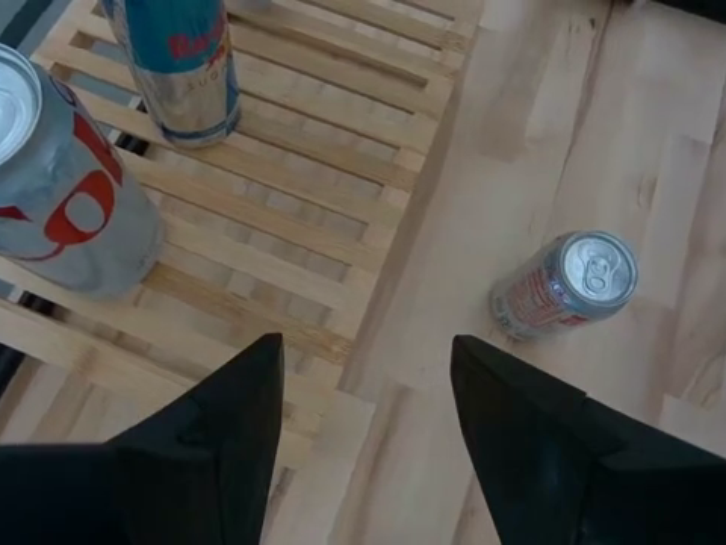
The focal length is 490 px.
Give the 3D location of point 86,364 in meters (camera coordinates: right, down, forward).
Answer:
(-0.141, 0.047, 0.241)

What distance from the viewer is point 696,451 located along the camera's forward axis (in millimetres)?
65

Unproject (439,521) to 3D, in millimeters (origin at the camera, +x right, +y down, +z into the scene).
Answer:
(61, 200, 394)

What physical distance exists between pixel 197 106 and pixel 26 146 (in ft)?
0.36

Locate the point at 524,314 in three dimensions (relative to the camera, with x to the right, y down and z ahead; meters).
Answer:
(0.127, 0.033, 0.396)

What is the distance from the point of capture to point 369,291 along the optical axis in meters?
0.27

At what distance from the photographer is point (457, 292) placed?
1.488 ft

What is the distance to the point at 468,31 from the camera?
0.33 meters

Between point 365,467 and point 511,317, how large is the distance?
174mm

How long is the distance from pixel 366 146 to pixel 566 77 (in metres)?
0.35

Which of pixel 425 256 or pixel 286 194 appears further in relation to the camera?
pixel 425 256

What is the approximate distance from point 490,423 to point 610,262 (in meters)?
0.29

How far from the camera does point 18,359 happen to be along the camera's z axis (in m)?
0.39

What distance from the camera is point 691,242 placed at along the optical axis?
1.619 ft

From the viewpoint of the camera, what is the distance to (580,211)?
491 millimetres

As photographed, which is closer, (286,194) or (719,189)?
(286,194)

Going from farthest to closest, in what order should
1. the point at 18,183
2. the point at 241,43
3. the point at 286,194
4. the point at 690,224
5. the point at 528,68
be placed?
1. the point at 528,68
2. the point at 690,224
3. the point at 241,43
4. the point at 286,194
5. the point at 18,183

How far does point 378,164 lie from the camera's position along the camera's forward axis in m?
0.29

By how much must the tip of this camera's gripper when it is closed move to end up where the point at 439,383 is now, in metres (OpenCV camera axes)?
(0.062, 0.076, 0.317)

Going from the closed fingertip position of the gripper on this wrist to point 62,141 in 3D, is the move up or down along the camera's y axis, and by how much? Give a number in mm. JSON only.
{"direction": "up", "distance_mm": 64}

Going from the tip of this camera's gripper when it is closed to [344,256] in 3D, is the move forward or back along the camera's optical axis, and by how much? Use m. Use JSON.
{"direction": "forward", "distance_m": 0.164}

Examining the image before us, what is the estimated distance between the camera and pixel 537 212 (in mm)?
486

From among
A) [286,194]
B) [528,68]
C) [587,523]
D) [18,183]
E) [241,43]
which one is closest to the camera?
[587,523]

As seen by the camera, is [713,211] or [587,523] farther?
[713,211]

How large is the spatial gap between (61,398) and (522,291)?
0.38 meters

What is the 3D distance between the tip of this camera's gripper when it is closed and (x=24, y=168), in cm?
13.0

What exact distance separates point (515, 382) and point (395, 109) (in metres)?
0.26
